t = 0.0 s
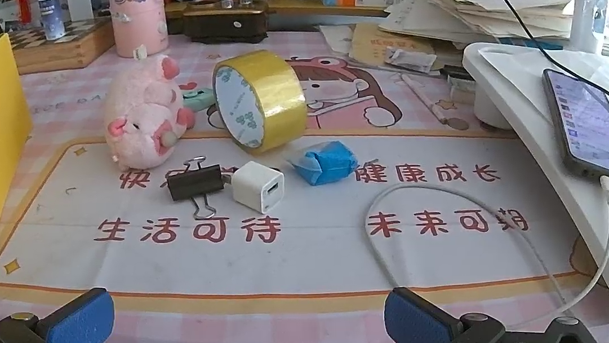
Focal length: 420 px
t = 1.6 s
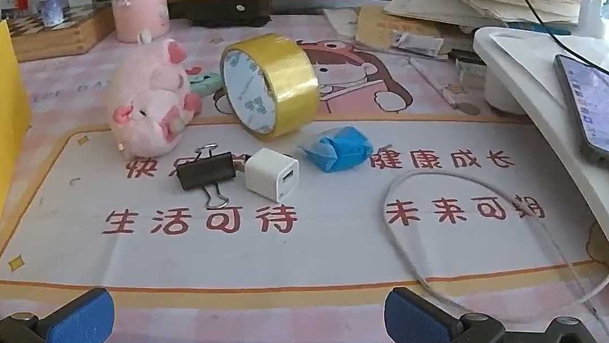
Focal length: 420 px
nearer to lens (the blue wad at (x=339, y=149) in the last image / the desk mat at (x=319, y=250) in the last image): desk mat
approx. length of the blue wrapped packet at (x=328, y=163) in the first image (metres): 0.049
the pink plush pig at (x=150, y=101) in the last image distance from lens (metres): 0.321
